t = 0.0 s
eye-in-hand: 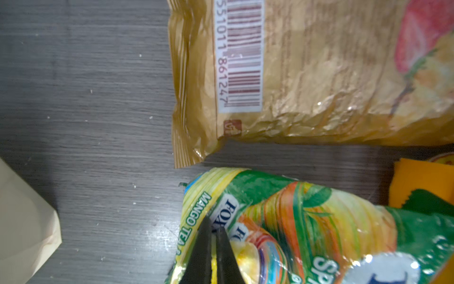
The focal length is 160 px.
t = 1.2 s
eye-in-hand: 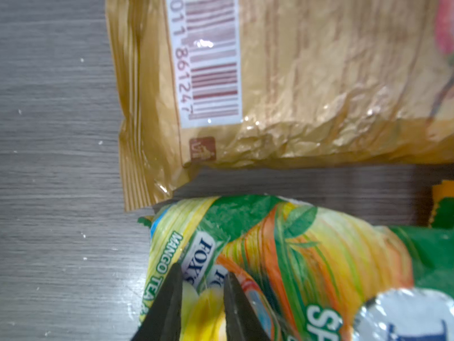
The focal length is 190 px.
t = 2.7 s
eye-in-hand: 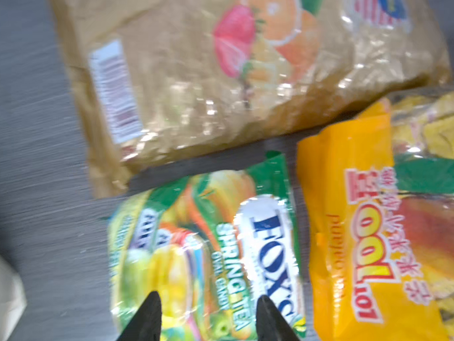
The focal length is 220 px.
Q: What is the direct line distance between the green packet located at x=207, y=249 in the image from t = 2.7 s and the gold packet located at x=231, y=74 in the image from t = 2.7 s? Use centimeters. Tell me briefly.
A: Roughly 10.7cm.
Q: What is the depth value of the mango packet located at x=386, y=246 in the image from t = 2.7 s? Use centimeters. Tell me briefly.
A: Maybe 13.4cm.
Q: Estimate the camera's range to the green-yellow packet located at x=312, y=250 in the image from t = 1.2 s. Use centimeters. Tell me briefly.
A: Close to 8.1cm.
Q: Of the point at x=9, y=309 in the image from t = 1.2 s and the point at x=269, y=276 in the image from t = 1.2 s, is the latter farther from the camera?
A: No.
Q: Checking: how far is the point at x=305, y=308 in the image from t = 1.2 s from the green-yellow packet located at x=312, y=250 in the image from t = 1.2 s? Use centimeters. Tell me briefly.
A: Roughly 2.0cm.
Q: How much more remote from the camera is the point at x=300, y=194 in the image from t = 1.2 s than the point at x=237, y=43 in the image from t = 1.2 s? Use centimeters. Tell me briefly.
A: 5.7cm.
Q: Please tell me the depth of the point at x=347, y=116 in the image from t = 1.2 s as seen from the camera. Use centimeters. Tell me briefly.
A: 7.5cm.
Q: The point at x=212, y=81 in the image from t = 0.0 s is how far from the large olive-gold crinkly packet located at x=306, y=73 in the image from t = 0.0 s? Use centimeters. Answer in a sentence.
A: That's roughly 4.7cm.
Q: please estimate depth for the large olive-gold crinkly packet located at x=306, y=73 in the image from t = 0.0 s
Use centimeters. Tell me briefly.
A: Somewhere near 7.7cm.
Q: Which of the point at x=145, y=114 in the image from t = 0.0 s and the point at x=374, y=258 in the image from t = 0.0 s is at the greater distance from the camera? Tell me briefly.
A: the point at x=145, y=114 in the image from t = 0.0 s
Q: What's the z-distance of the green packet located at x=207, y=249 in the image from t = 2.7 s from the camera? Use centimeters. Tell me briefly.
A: Roughly 14.7cm from the viewpoint.
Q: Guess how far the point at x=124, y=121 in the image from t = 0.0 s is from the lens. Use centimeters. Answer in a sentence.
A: It's 13.3cm away.
